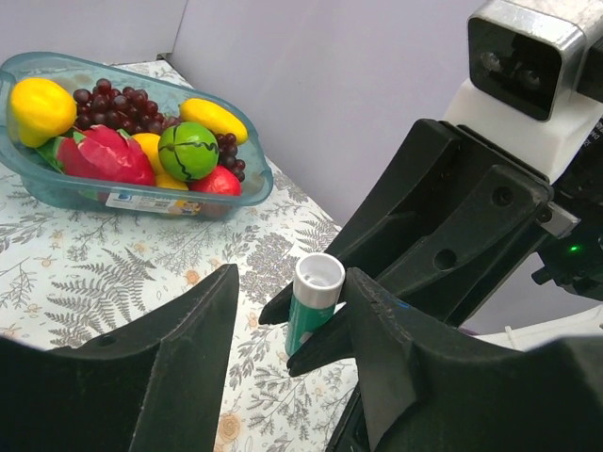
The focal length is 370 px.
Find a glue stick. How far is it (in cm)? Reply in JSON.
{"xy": [313, 305], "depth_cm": 14.6}
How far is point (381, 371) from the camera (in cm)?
8.8
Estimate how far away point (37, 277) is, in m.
0.411
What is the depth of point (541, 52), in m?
0.129
